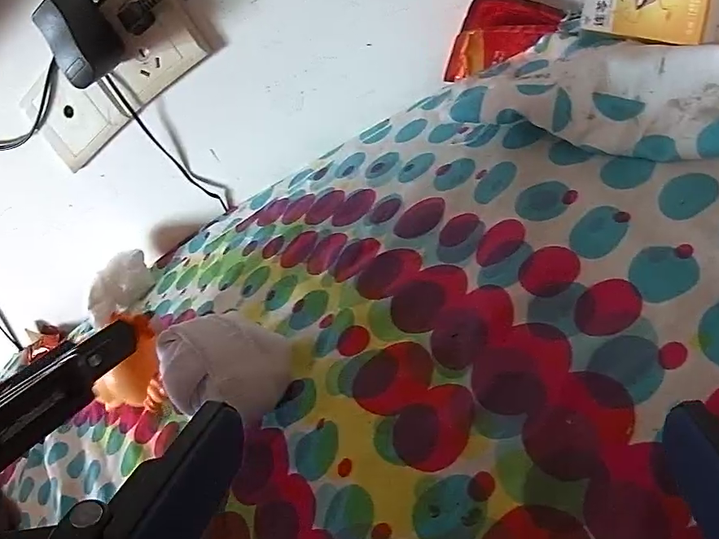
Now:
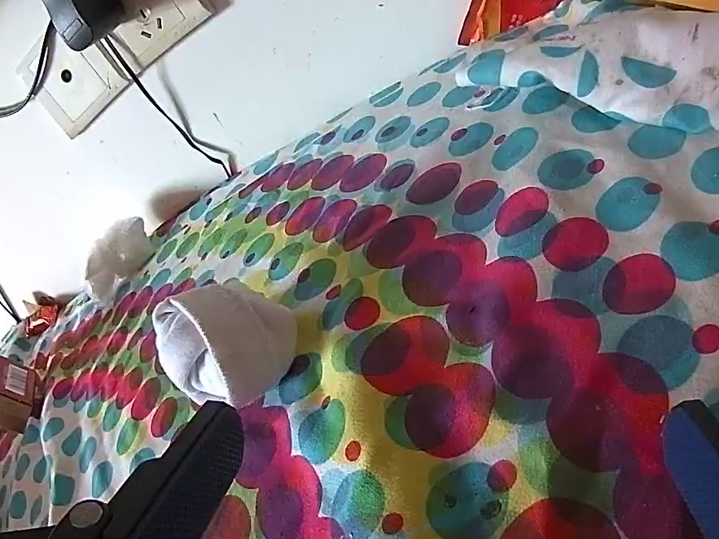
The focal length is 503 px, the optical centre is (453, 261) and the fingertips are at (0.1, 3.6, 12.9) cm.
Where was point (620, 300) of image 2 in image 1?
[590, 322]
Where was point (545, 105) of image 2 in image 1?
[524, 140]
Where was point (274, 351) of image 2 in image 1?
[271, 376]
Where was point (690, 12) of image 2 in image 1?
[658, 46]
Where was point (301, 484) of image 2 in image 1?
[297, 499]
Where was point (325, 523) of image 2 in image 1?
[319, 534]
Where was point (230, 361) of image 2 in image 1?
[228, 385]
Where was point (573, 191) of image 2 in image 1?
[548, 222]
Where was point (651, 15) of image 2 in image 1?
[621, 50]
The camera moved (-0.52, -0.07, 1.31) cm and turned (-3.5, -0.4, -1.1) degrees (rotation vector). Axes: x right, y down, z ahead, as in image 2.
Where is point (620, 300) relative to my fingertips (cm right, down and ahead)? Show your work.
Match in image 1: (590, 322)
Lens distortion: too large to triangulate
Depth by eye ≈ 14.7 cm
Right of the camera ≈ 5.1 cm
Down from the camera ≈ 1.2 cm
From the fingertips = (right, down, depth) − fingertips = (5.1, 1.2, 14.7) − (0.1, 3.6, 12.9) = (5.0, -2.4, 1.8) cm
Between the fingers? no
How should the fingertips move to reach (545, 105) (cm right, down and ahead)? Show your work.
Match in image 1: (524, 140)
Lens distortion: too large to triangulate
Depth by eye ≈ 23.1 cm
Right of the camera ≈ 4.4 cm
Down from the camera ≈ -7.5 cm
From the fingertips = (right, down, depth) − fingertips = (4.4, -7.5, 23.1) − (0.1, 3.6, 12.9) = (4.3, -11.1, 10.2) cm
Between the fingers? no
